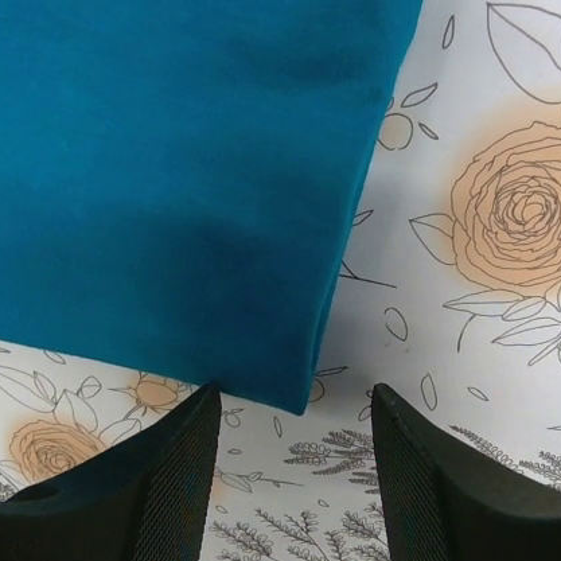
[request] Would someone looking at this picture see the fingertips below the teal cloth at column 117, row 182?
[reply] yes
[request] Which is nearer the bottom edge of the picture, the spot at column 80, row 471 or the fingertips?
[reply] the spot at column 80, row 471
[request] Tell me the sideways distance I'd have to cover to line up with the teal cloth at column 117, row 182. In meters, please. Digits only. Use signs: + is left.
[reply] +0.04
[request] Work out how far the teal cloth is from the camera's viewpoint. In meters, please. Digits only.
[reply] 0.12
